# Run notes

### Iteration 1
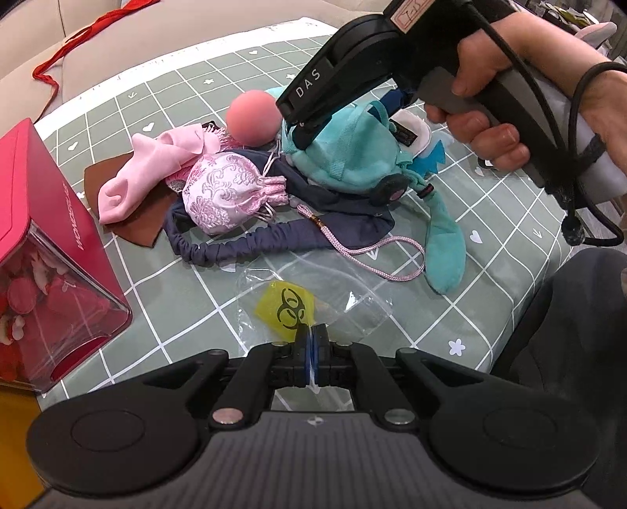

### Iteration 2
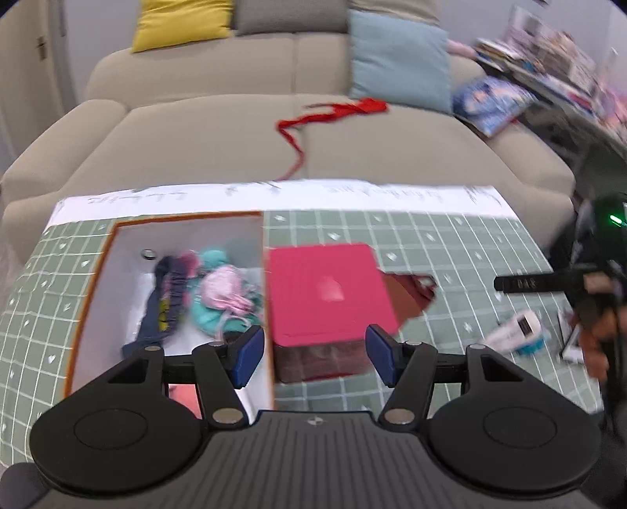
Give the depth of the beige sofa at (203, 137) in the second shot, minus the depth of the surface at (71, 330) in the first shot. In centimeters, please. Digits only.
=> 60.8
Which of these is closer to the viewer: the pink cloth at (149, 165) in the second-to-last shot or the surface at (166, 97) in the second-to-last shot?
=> pink cloth at (149, 165) in the second-to-last shot
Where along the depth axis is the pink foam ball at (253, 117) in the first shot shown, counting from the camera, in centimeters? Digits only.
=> 21.9
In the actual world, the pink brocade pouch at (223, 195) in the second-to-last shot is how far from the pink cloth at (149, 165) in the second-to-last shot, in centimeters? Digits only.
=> 6.7
